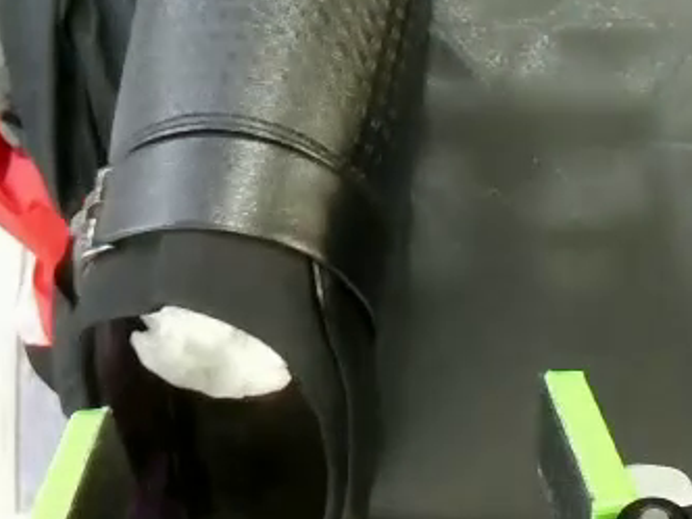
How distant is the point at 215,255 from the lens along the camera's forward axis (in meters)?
0.15

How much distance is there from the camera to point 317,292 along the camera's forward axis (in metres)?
0.16

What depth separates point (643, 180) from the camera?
211 mm

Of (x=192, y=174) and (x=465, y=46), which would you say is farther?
(x=465, y=46)

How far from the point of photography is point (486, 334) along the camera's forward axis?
237 millimetres

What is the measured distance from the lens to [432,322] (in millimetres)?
241

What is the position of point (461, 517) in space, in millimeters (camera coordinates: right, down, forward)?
(41, 91, 255)

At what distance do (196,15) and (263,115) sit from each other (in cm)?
3.2

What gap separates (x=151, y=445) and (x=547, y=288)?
125mm

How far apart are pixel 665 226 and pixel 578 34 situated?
2.45 inches

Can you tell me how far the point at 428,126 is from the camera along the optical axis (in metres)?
0.23

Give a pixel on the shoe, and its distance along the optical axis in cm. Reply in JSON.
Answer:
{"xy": [253, 165], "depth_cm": 15.9}

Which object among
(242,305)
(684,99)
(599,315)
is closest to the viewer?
(242,305)

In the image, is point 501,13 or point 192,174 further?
point 501,13

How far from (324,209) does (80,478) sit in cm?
7.6

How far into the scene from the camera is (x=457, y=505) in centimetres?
25.4

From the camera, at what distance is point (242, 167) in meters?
0.16

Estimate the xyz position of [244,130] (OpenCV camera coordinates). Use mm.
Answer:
(-22, -28, 161)
